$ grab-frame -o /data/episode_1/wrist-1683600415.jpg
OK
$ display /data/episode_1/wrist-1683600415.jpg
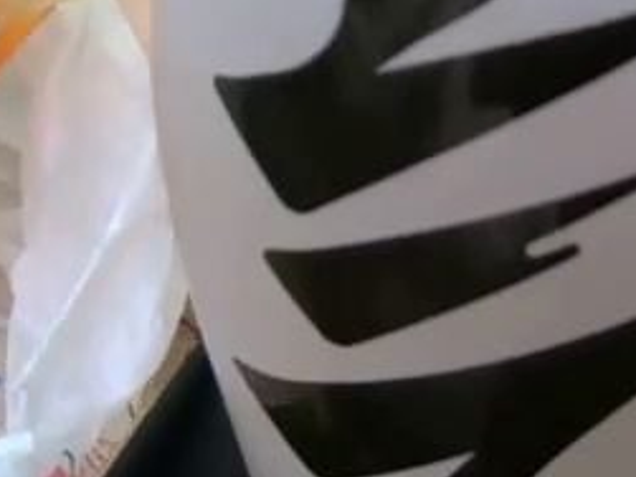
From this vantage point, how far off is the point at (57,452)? Approximately 27.0 cm.
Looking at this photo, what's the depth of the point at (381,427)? Approximately 6.3 cm.
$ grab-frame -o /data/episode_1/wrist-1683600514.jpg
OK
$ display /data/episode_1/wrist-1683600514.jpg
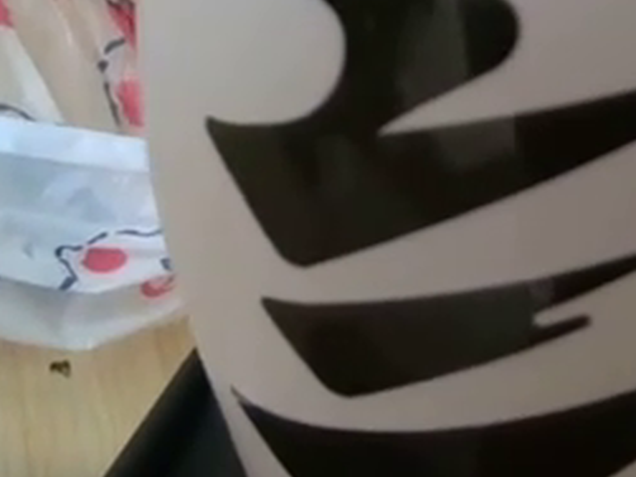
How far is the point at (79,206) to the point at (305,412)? Approximately 13.9 cm.
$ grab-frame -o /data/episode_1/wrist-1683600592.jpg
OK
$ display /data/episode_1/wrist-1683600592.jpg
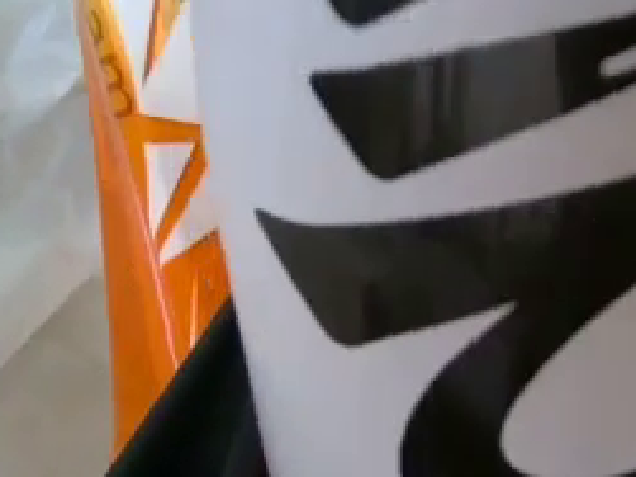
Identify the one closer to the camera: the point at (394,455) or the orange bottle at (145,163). The point at (394,455).
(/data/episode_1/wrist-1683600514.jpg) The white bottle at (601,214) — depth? Approximately 5.1 cm.
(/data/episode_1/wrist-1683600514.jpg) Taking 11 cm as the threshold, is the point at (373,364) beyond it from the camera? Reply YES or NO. NO.
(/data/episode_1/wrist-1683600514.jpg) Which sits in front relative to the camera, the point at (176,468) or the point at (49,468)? The point at (176,468).
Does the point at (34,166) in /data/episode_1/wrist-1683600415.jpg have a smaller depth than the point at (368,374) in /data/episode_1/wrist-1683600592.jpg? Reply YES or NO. NO.
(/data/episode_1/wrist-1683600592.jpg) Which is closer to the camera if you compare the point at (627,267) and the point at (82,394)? The point at (627,267).
